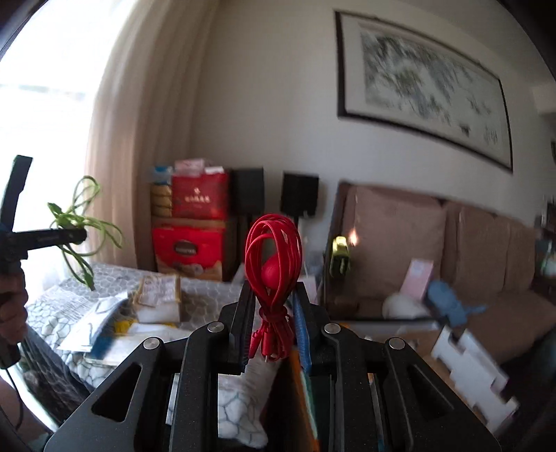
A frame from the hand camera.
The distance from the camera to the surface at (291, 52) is 1026 mm.
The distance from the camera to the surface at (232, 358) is 67 mm.
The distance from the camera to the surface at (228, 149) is 1212 mm.
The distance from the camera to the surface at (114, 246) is 710 mm.
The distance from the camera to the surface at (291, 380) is 330 mm.
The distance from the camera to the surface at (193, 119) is 1167 mm.
